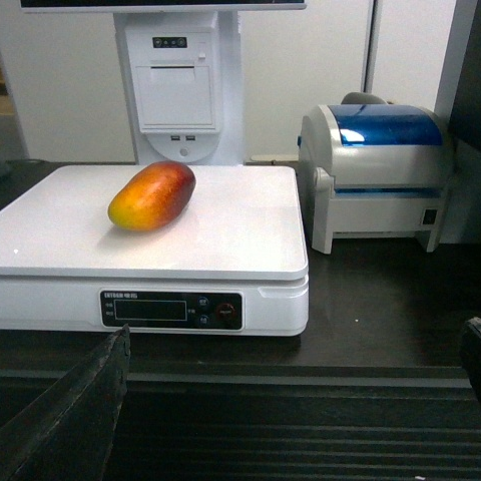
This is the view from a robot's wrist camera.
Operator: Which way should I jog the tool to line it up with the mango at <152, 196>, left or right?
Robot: For the mango at <152, 196>, it's left.
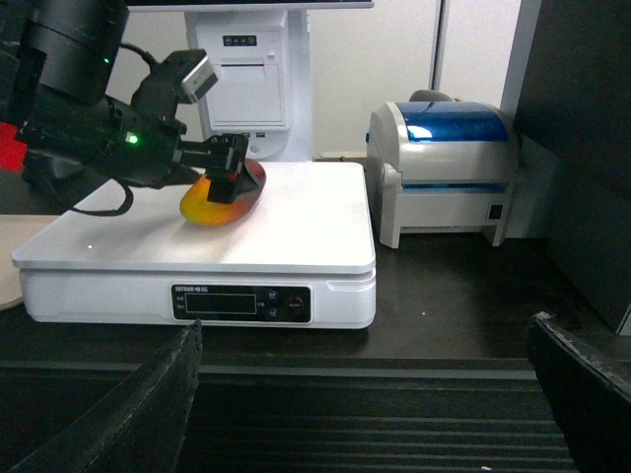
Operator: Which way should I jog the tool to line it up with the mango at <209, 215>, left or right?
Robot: For the mango at <209, 215>, it's left.
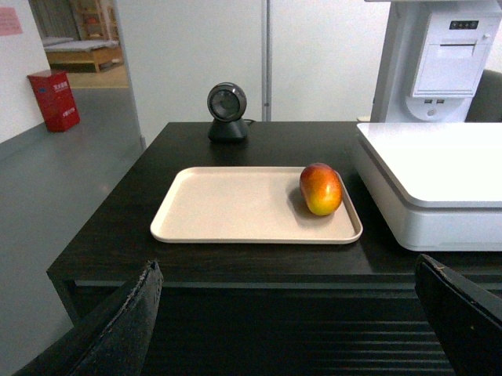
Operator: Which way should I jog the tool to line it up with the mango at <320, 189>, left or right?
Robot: For the mango at <320, 189>, it's right.
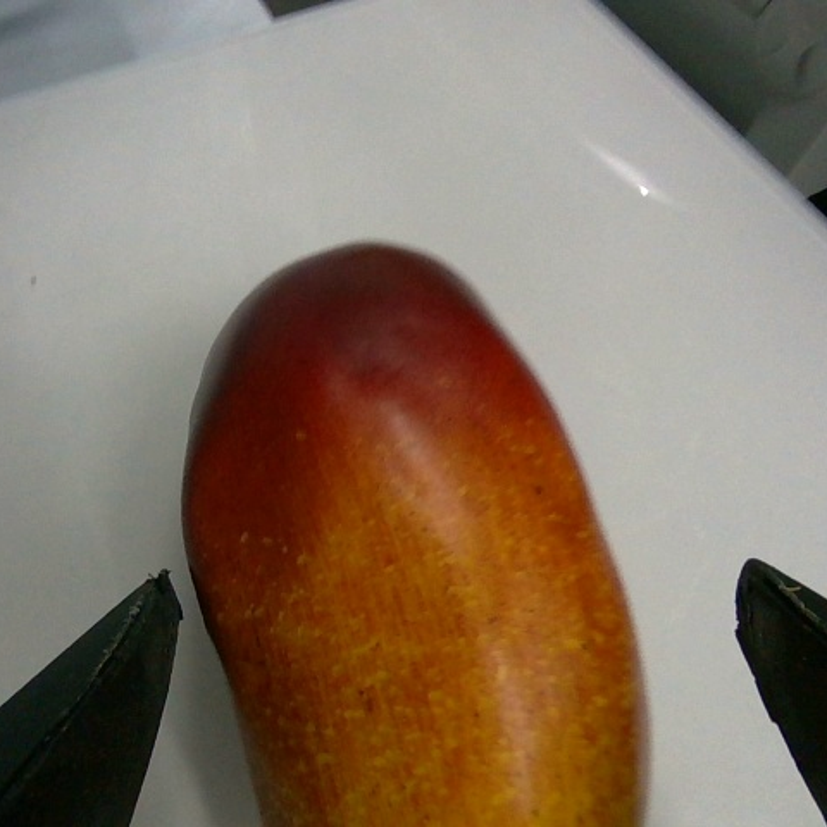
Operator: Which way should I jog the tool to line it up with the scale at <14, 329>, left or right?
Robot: For the scale at <14, 329>, it's left.
